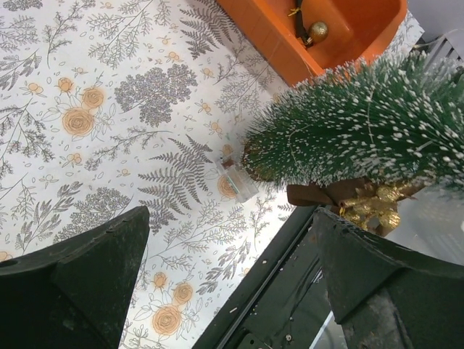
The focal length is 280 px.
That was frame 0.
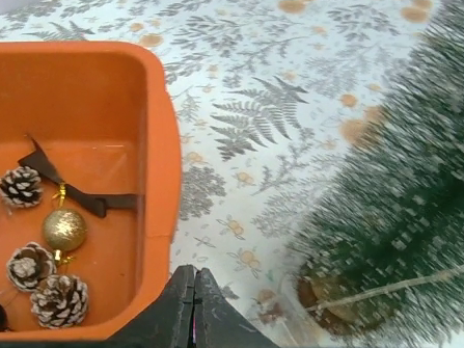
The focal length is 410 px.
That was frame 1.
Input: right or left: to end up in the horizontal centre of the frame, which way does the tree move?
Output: left
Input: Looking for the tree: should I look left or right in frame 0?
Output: right
